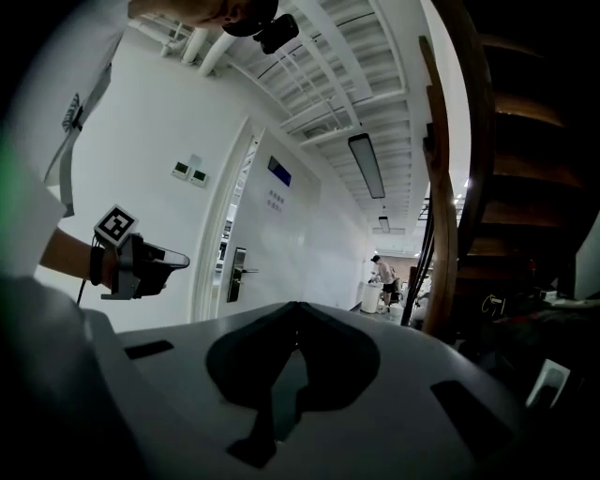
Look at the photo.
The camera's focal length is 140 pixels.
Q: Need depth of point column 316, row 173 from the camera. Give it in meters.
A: 1.639 meters, roughly.
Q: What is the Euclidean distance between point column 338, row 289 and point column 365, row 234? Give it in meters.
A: It comes to 1.962 meters.
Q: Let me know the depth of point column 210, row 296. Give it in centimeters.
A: 72.6 centimeters from the camera.
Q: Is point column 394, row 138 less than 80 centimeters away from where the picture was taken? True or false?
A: false
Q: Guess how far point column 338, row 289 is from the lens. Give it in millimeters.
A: The depth is 2352 millimeters.
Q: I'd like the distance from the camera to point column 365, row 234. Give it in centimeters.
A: It's 366.0 centimeters away.
